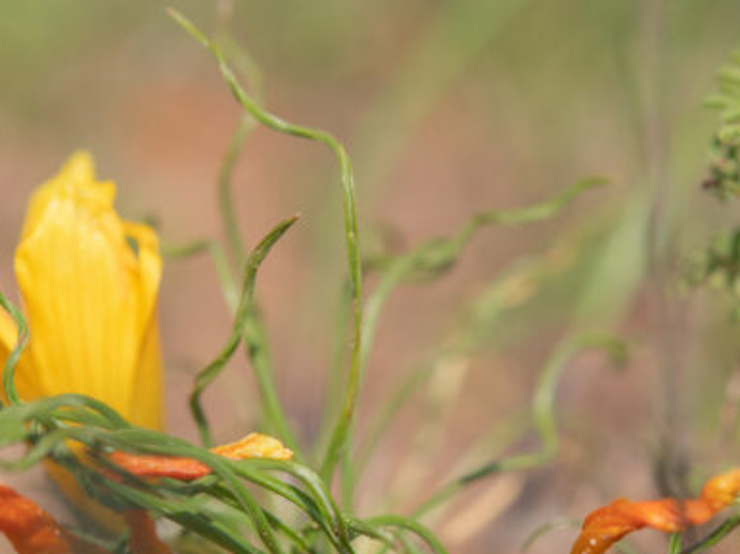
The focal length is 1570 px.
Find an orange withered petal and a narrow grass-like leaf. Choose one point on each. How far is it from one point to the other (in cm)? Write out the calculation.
Orange withered petal: at (75, 551), depth ≈ 15.6 cm
Narrow grass-like leaf: at (234, 328), depth ≈ 15.9 cm
Difference in the image plane ≈ 2.7 cm
Depth difference = 15.9 - 15.6 = 0.3 cm
Total distance = sqrt(difference in the image plane^2 + depth difference^2) = sqrt(2.7^2 + 0.3^2) = 2.7 cm
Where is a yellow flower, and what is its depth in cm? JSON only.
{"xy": [58, 298], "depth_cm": 16.0}
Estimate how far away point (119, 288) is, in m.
0.162
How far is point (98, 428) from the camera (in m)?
0.149
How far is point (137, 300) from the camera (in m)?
0.165
